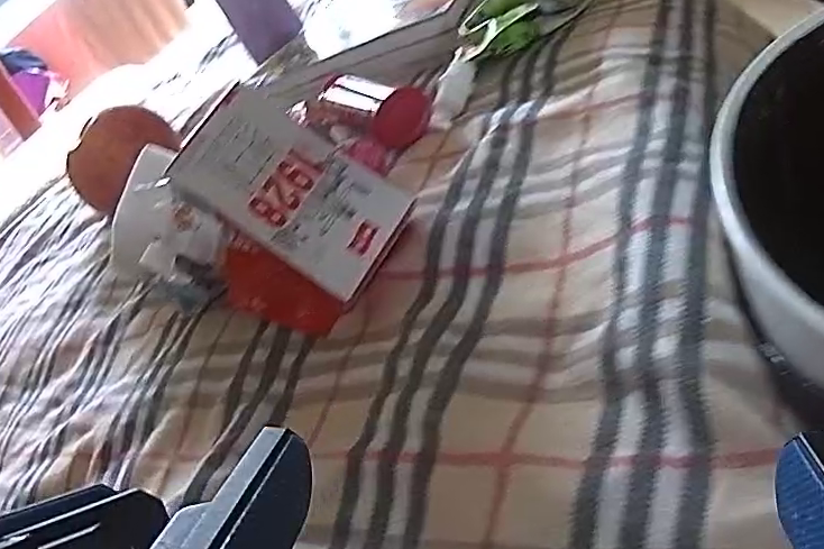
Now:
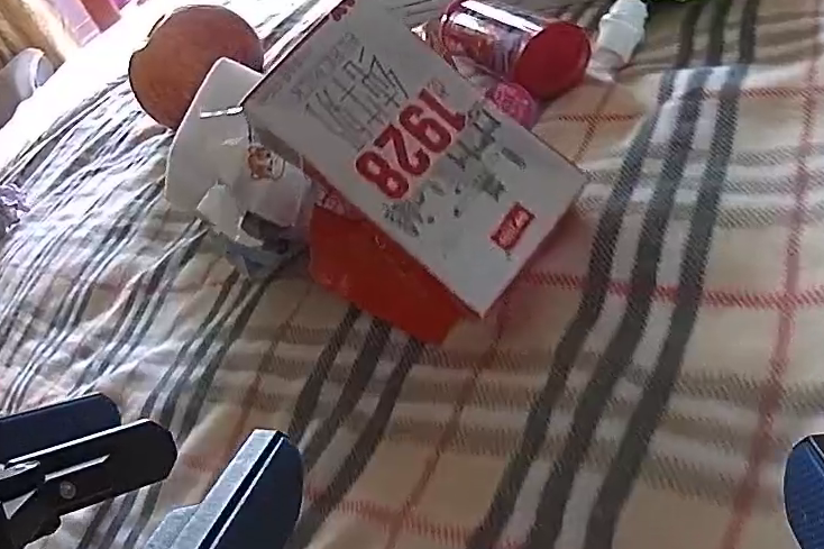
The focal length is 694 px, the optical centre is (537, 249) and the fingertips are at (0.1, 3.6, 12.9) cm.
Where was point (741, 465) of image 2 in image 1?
[530, 374]
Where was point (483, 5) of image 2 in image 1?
[350, 80]
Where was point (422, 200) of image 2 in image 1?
[298, 226]
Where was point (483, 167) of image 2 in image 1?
[339, 199]
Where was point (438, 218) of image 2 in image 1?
[310, 237]
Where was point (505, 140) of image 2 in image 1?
[352, 178]
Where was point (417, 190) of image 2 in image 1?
[294, 220]
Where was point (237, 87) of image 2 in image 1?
[161, 163]
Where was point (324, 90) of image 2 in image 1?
[223, 156]
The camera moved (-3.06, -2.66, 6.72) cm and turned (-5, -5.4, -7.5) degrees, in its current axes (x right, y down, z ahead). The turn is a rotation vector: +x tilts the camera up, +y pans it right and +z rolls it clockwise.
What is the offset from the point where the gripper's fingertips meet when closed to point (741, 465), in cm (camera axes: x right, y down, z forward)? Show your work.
In image 1: (530, 374)
Lens distortion: too large to triangulate
Depth by eye ≈ 14.0 cm
Right of the camera ≈ 4.4 cm
Down from the camera ≈ 4.6 cm
Offset = (right, down, depth) − fingertips = (4.4, 4.6, 14.0) − (0.1, 3.6, 12.9) = (4.3, 1.0, 1.1) cm
Would closing now pinch that exact spot? maybe
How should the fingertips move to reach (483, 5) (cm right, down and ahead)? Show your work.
In image 1: (350, 80)
Lens distortion: too large to triangulate
Depth by eye ≈ 30.2 cm
Right of the camera ≈ -2.5 cm
Down from the camera ≈ -11.2 cm
Offset = (right, down, depth) − fingertips = (-2.5, -11.2, 30.2) − (0.1, 3.6, 12.9) = (-2.6, -14.8, 17.3) cm
Would closing now pinch that exact spot? no
